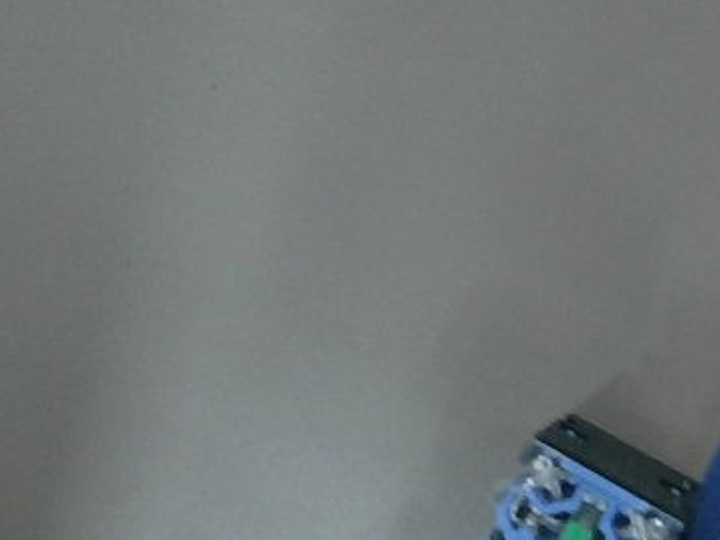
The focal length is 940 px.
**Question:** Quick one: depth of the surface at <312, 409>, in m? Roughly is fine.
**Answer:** 0.23m

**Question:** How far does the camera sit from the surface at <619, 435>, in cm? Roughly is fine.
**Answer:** 20cm

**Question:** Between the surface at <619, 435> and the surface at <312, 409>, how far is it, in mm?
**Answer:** 75mm

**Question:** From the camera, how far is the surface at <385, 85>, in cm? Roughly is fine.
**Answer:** 22cm

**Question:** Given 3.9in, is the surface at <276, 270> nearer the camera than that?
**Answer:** Nope

